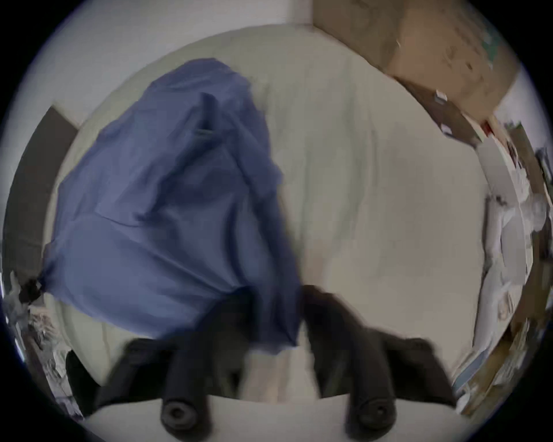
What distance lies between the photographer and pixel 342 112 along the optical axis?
0.137 m

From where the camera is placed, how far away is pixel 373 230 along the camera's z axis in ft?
0.347

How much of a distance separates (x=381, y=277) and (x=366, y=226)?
0.039 metres

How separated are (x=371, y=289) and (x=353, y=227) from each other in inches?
1.86

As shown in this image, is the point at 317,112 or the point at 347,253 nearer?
the point at 347,253

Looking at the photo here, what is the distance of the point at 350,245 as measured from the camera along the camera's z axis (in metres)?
0.105

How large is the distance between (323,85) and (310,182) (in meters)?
0.148

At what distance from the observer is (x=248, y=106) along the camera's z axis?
144mm

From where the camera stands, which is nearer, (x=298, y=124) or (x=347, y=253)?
(x=347, y=253)

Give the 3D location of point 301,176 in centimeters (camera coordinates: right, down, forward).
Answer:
(1.9, -3.5, 12.2)

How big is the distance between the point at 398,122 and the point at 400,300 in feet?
0.637

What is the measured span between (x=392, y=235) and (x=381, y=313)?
0.196ft

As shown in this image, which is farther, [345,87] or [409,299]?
[345,87]

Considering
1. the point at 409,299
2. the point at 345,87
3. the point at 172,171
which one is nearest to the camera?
the point at 409,299

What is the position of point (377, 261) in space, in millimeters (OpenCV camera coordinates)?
(72, 29, 100)

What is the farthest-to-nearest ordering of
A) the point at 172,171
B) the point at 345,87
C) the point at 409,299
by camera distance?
the point at 345,87 → the point at 172,171 → the point at 409,299

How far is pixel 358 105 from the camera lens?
14.2cm

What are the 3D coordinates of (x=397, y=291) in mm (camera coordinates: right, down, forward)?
(92, 53, 95)

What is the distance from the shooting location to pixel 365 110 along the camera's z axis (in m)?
0.140

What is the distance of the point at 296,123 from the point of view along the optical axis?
13.1 cm

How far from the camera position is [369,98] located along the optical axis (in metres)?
0.148

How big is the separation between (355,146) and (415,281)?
0.126 metres

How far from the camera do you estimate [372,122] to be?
5.30 inches
